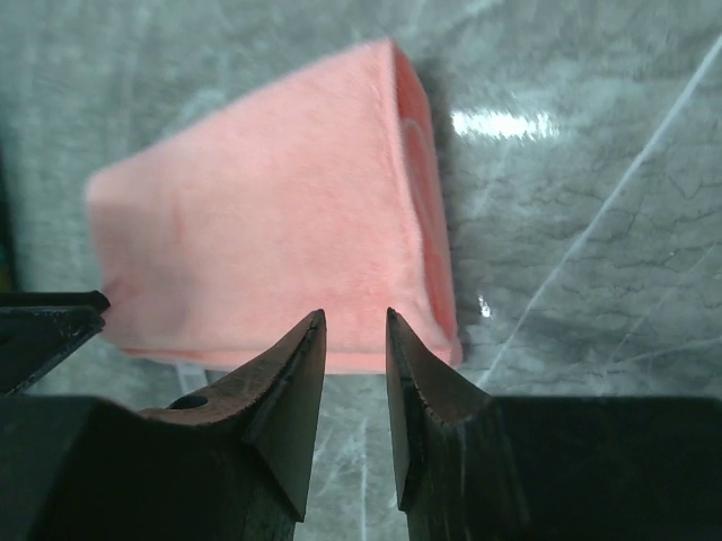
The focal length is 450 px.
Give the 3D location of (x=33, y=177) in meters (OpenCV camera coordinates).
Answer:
(-0.296, -0.080, 0.386)

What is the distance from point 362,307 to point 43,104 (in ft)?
1.12

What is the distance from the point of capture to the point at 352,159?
0.18 meters

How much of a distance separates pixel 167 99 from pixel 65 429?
28.8cm

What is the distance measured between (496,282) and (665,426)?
0.15 m

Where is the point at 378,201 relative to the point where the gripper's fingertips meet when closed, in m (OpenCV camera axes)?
(0.009, -0.046, 0.033)

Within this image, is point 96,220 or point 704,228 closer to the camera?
point 704,228

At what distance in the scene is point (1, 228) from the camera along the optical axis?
438 mm

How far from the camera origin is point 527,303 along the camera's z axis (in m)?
0.18

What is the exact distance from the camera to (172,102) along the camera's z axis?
0.896 feet

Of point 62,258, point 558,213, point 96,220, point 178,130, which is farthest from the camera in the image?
point 62,258

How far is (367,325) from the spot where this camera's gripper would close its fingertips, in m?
0.05

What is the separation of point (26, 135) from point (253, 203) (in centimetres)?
29.8

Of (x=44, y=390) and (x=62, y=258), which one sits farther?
(x=44, y=390)

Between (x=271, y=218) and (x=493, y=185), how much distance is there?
106 millimetres

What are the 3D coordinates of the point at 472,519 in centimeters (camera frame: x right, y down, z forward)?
(0.9, 2.2, 3.9)

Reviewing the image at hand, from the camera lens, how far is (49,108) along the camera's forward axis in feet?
1.16

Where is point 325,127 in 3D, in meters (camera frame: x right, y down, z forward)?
(-0.019, -0.060, 0.189)

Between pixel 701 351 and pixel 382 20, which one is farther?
pixel 382 20

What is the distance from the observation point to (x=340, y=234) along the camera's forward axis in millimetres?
198

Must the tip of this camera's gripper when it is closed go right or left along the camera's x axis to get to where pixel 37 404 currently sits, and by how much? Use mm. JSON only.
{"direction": "left", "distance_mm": 21}

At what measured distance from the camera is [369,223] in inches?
7.40

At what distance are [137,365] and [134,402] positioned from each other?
3.6 centimetres

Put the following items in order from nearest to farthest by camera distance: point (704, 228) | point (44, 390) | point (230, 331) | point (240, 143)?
point (704, 228) < point (240, 143) < point (230, 331) < point (44, 390)

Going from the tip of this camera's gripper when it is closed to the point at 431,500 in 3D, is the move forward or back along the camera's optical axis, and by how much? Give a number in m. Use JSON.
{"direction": "back", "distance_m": 0.093}

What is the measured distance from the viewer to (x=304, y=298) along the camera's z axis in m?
0.22

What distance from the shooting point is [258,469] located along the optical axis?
0.07 m
